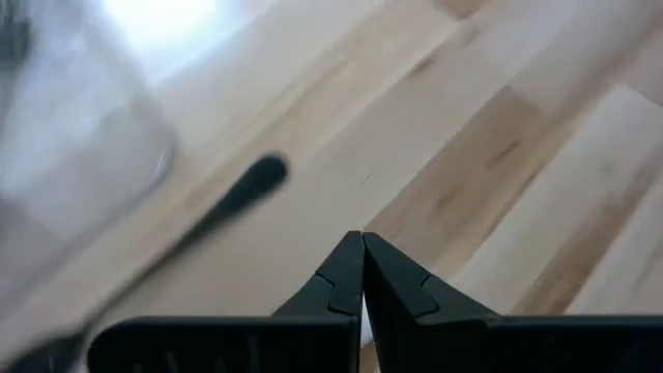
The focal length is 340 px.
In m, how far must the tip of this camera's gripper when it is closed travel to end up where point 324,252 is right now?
0.044

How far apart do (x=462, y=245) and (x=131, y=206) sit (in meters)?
0.154

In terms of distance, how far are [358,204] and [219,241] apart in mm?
66

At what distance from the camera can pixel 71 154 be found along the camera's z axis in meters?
0.161

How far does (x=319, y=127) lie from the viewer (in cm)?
17.2

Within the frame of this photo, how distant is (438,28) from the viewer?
0.200m

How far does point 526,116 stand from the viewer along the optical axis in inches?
7.07

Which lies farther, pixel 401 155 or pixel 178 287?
pixel 401 155

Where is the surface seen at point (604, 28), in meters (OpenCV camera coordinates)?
(0.167, -0.099, 0.204)

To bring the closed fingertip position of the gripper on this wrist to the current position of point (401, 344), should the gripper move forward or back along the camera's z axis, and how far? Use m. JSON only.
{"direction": "back", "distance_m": 0.044}

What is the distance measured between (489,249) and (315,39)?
0.478 ft

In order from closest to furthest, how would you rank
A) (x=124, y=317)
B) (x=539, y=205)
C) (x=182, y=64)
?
1. (x=124, y=317)
2. (x=539, y=205)
3. (x=182, y=64)

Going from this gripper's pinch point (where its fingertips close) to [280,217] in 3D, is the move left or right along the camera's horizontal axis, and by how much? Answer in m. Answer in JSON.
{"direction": "left", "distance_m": 0.035}

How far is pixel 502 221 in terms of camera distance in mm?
158

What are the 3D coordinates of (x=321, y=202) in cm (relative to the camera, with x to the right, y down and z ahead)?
(-0.6, 0.6, 15.8)

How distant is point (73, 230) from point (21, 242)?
0.021 m

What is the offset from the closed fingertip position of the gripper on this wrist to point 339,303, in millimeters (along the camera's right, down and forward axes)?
(-9, 2, -48)

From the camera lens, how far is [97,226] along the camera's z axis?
15.0cm

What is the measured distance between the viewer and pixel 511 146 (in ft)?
0.567

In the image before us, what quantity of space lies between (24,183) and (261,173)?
0.361 feet

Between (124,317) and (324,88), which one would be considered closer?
(124,317)

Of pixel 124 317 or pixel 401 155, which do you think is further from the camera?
pixel 401 155

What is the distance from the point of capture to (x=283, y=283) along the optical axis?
0.475 feet

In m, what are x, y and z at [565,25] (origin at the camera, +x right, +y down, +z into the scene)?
(0.142, -0.101, 0.204)

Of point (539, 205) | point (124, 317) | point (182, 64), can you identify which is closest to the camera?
point (124, 317)

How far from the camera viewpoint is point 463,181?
0.165m

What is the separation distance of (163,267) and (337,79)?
0.127 meters
